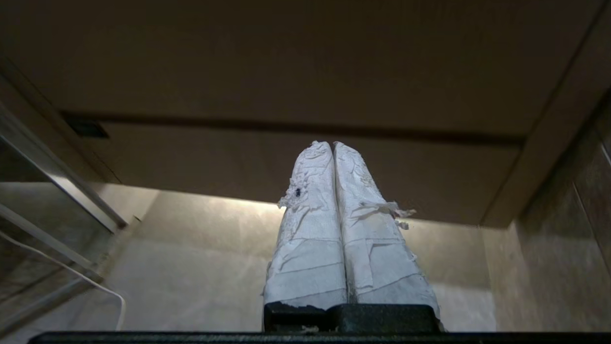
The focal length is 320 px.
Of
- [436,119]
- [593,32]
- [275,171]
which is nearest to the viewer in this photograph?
[593,32]

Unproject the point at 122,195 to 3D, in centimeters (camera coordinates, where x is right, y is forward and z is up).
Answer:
(-60.1, 103.2, -7.6)

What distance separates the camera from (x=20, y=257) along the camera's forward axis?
1064mm

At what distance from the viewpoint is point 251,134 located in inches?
26.27

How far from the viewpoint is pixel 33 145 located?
79.9cm

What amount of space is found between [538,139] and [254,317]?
2.513 feet

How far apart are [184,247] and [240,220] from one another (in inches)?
7.84

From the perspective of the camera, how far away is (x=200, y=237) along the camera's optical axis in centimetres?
104.5

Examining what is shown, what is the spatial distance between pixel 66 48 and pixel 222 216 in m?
0.655

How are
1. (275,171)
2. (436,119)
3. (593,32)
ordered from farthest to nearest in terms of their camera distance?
(275,171), (436,119), (593,32)

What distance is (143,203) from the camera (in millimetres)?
1123

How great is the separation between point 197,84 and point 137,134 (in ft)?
0.897

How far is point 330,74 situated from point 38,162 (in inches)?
31.74

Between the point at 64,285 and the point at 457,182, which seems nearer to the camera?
the point at 457,182

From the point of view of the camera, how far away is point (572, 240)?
1.699ft

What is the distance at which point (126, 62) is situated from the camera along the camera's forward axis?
0.581m

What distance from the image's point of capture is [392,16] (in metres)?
0.420

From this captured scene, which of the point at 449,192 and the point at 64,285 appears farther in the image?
the point at 64,285

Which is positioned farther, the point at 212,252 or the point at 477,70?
the point at 212,252

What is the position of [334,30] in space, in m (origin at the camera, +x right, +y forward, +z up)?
(0.042, 0.449, 0.200)

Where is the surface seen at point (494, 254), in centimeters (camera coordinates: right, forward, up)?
(50.0, 83.5, -21.9)

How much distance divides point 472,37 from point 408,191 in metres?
0.356

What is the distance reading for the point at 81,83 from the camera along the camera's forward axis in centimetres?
65.6
